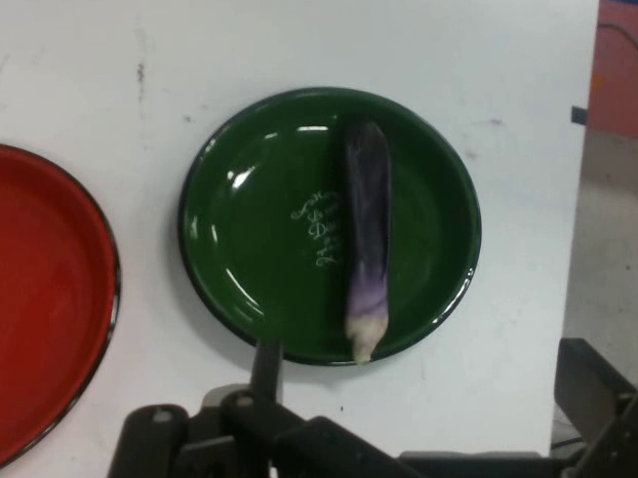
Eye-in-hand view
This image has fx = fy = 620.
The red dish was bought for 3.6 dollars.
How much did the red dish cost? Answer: The red dish cost 3.6 dollars.
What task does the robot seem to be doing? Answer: It seems to be picking up or placing a long purple vegetable on a plate, though a single photo doesn't show which.
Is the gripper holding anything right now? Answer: No, the gripper doesn't appear to be holding anything.
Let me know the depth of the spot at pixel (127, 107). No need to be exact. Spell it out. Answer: Fifty centimetres.
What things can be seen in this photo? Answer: A green plate with a long purple eggplant on it, part of a red plate, a white table and parts of a black gripper are in view.
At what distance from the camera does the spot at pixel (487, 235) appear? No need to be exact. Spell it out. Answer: Forty-seven centimetres.
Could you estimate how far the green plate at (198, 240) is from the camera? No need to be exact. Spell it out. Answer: Forty-four centimetres.
